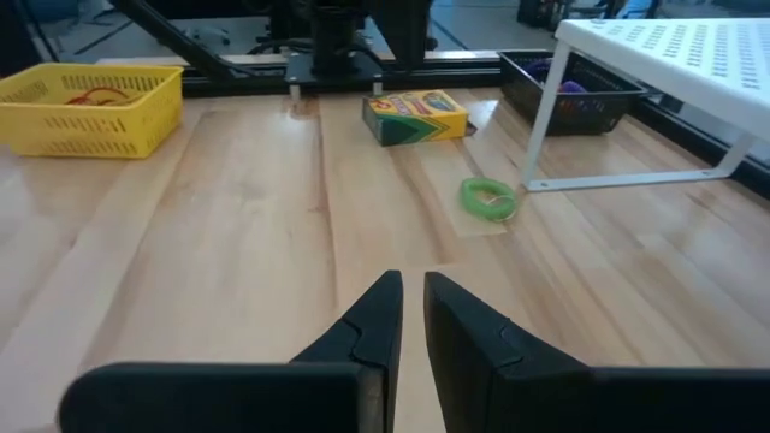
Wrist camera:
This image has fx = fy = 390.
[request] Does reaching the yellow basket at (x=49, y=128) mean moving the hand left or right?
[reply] left
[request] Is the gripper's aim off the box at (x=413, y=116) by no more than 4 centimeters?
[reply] yes
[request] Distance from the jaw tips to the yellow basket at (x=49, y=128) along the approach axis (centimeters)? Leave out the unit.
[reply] 25.3
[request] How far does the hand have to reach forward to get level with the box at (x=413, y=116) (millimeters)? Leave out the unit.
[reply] 317
